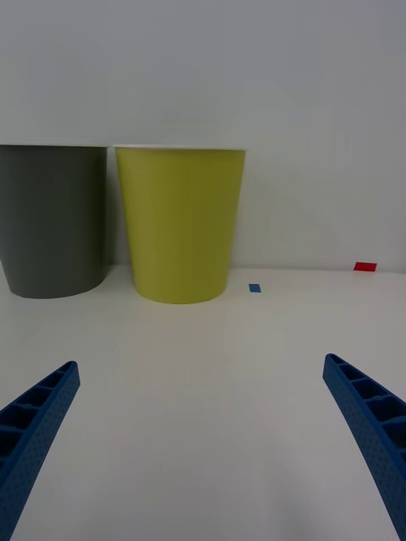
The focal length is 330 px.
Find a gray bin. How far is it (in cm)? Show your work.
Location: (52, 220)
Endpoints: (56, 146), (56, 297)
Span in the image = 297 − 146 = 151 px
True span ≈ 22.8 cm
Depth = focal length × true span ÷ span in the image = 330 × 22.8 ÷ 151 = 49.8 cm
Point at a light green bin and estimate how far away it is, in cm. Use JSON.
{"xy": [180, 225], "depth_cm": 45.9}
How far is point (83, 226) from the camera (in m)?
0.51
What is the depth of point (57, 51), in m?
0.54
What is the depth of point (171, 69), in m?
0.55
